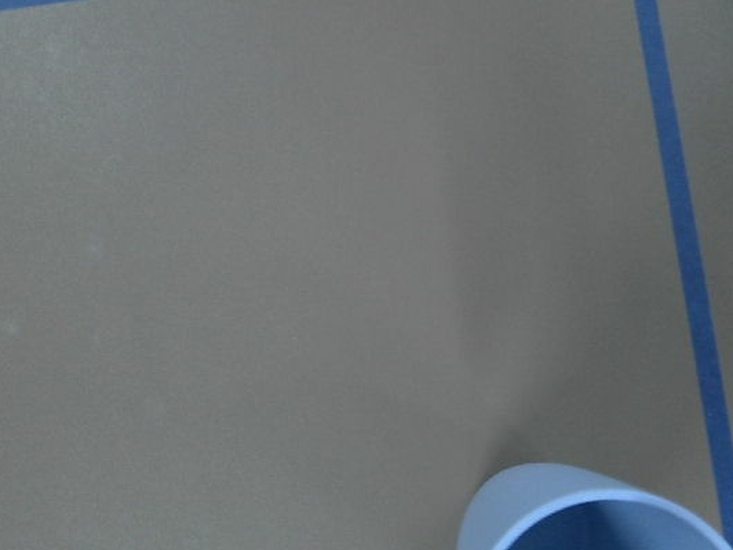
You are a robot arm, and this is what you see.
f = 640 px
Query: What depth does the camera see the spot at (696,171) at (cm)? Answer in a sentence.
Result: The depth of the spot at (696,171) is 28.5 centimetres.
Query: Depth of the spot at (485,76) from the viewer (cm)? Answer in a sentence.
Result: Along the camera's viewing axis, the spot at (485,76) is 29.3 centimetres out.
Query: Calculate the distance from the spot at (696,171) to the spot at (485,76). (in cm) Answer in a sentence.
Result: The distance of the spot at (696,171) from the spot at (485,76) is about 10.3 centimetres.
